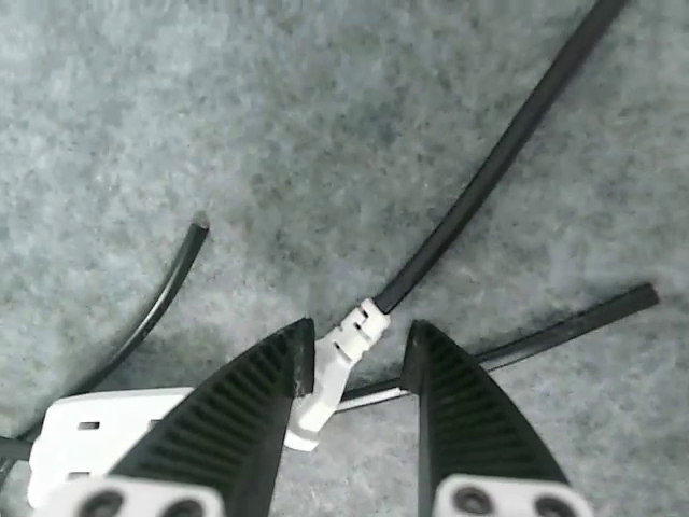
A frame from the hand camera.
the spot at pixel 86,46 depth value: 120 mm
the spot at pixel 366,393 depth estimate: 130 mm
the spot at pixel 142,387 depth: 144 mm
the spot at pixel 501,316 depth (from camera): 121 mm
